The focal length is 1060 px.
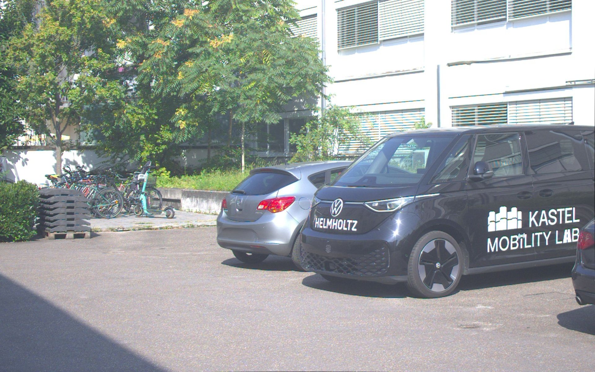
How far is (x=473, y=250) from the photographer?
11.8 metres

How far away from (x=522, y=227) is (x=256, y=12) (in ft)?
61.0

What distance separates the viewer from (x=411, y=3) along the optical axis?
2851 cm

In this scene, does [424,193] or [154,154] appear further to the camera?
[154,154]

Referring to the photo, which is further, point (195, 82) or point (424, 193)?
point (195, 82)

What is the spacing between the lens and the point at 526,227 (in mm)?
12160

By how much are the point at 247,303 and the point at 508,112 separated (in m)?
18.6

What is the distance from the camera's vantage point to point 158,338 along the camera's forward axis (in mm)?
9085

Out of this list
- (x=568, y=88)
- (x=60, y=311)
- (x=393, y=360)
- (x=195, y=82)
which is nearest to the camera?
(x=393, y=360)

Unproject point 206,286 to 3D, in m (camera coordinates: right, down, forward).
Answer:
(-1.08, 1.25, 12.81)

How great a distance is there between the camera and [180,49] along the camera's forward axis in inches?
1141

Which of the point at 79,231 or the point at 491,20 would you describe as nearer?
the point at 79,231

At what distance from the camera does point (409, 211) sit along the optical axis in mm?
11491

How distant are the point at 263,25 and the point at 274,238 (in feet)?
52.6

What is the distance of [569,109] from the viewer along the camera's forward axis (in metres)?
23.6

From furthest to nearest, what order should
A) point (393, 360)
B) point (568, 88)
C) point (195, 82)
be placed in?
point (195, 82), point (568, 88), point (393, 360)

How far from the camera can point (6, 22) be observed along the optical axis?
106ft

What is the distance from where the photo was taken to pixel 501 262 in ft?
39.3

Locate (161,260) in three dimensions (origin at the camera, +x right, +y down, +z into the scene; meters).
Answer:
(-2.08, 1.20, 16.50)

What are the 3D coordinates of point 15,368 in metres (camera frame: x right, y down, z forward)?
(-2.07, 1.37, 7.84)

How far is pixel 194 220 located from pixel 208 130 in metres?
6.20

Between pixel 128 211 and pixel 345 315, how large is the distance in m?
15.0

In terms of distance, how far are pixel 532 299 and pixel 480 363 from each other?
3.75 meters
